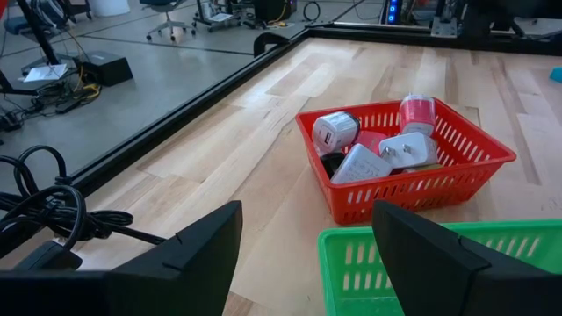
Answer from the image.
Would the red basket at 472,154 remain out ahead of the end effector after it moves 9 inches forward? Format: JSON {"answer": false}
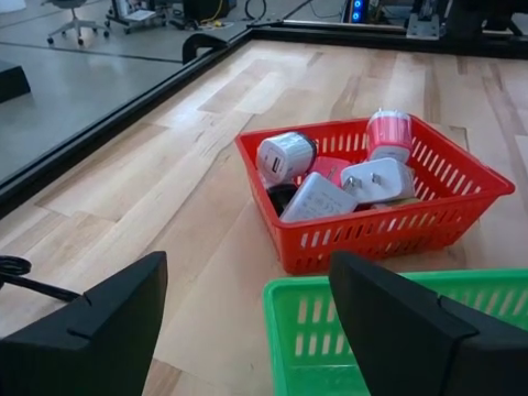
Would the red basket at 459,185 remain out ahead of the end effector after it moves 2 inches forward? Format: JSON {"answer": true}
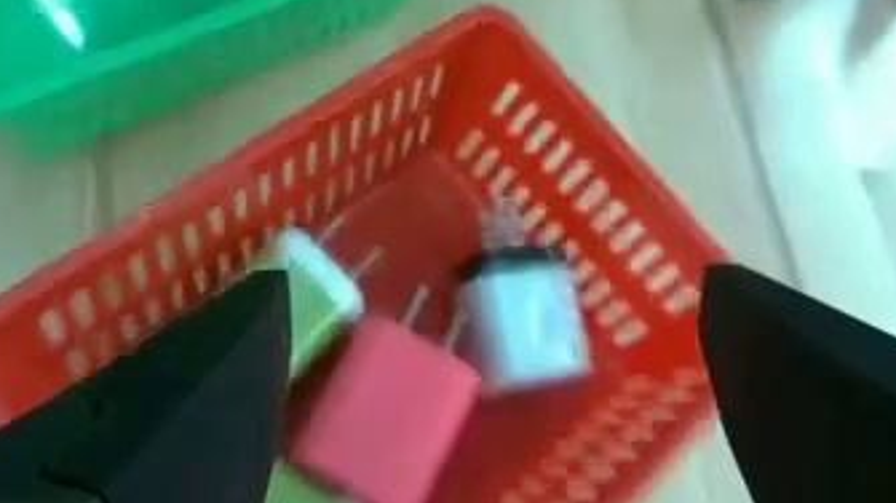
Would the smooth pink plastic charger block at 381,429 remain out ahead of the end effector after it moves 5.6 inches forward? Format: JSON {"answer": false}
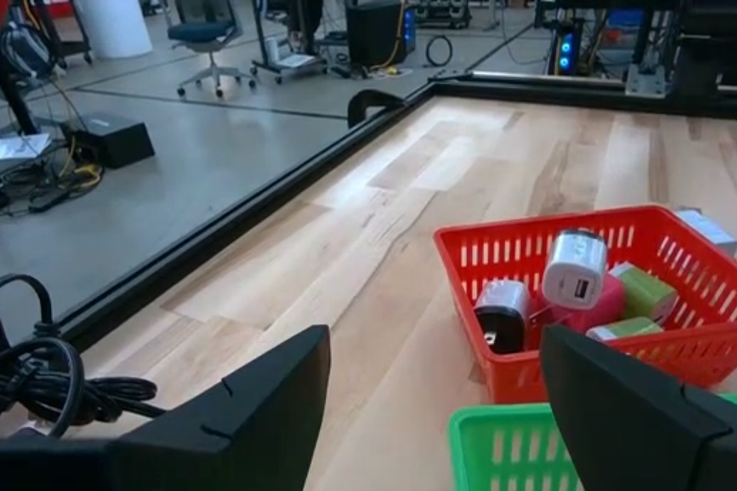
Would the red basket at 732,310 remain out ahead of the end effector after it moves 6 inches forward? Format: JSON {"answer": false}
